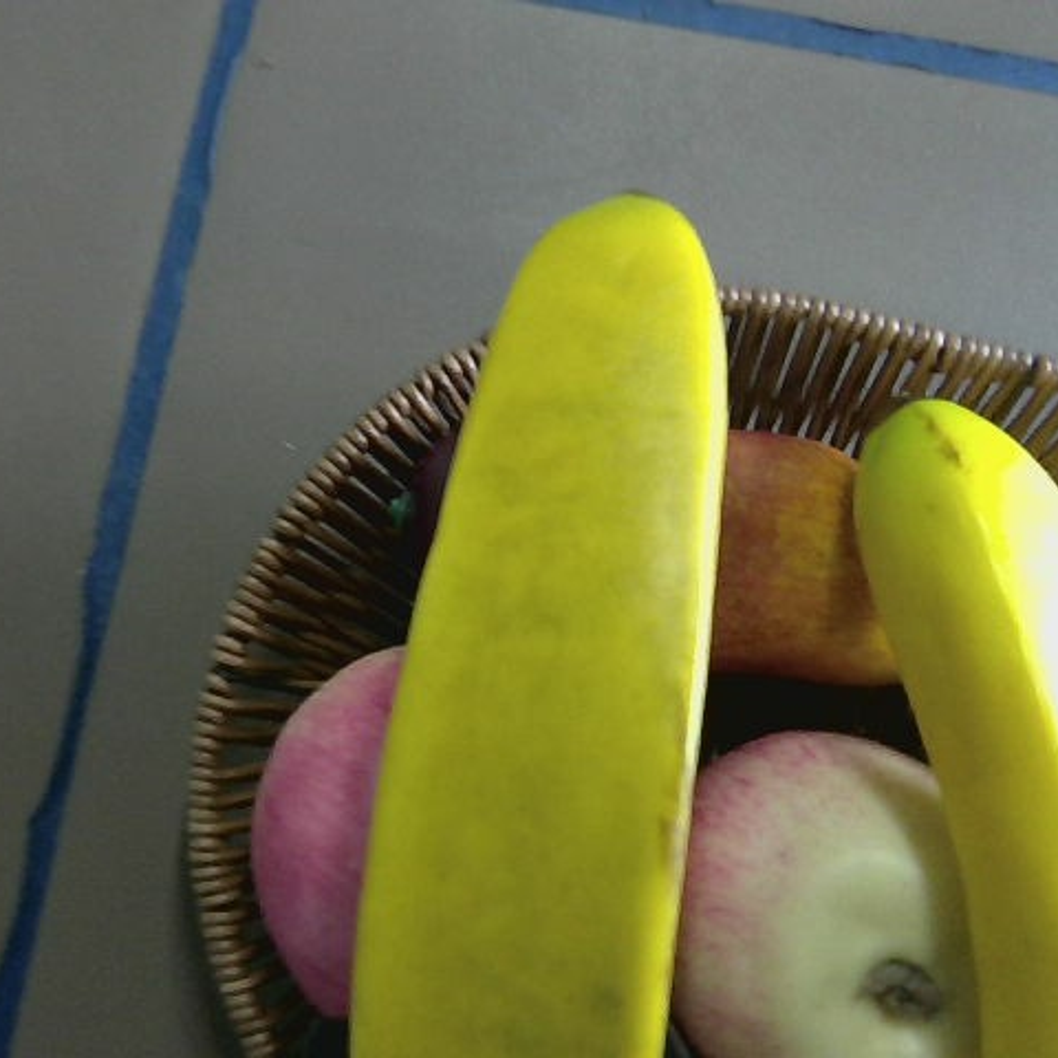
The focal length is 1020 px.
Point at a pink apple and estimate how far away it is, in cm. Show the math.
Pixel: (316, 792)
Edge pixels: (290, 971), (338, 673)
Apparent size = sqrt((338 - 290)**2 + (971 - 673)**2) = 302 px
Physical size ~ 5.9 cm
Depth = focal length * physical size / apparent size = 1020 * 5.9 / 302 = 19.9 cm
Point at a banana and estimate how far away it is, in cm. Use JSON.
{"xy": [527, 847], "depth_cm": 12.0}
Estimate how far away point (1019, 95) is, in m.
0.285
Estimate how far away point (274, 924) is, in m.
0.202
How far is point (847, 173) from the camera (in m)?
0.284
